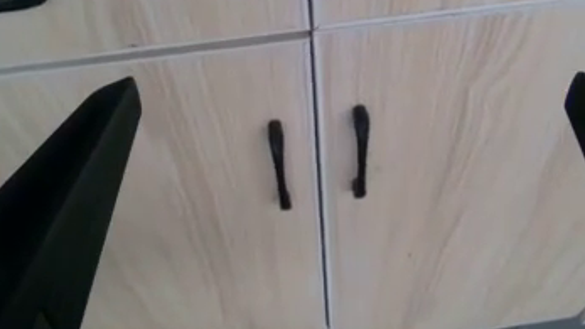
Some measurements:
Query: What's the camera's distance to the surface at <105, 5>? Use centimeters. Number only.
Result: 37.3
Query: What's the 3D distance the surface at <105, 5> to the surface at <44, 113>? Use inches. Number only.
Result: 5.3
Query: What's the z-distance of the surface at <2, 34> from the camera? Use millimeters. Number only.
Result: 381
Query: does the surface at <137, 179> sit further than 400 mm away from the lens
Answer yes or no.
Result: Yes.
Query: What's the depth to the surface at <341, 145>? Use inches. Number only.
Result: 22.6
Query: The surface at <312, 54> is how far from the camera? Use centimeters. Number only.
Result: 45.0
